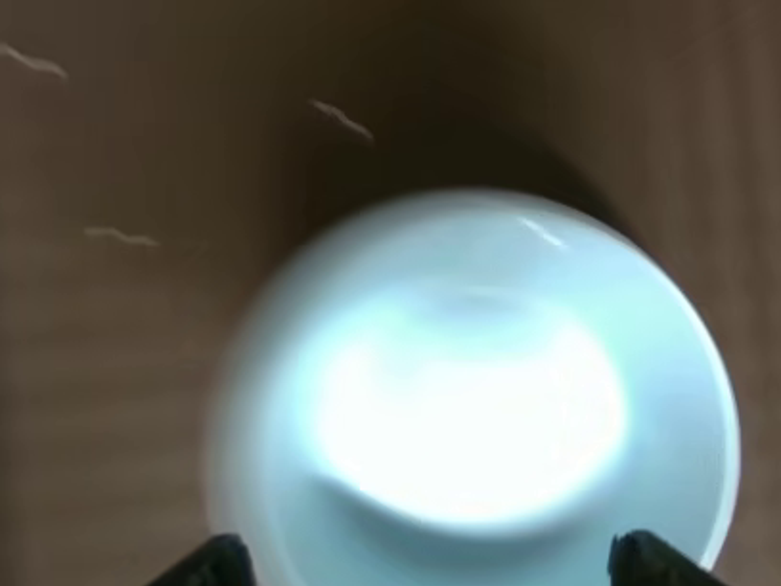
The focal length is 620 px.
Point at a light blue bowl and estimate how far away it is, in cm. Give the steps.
Location: (473, 418)
Edge pixels: (209, 439), (737, 439)
Size in pixels = 737 - 209 = 528 px
Physical size ≈ 16.8 cm
Depth = focal length · physical size / size in pixels = 620 · 16.8 / 528 = 19.7 cm
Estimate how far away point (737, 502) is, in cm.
20.9
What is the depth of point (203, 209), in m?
0.200
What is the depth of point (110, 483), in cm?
19.8
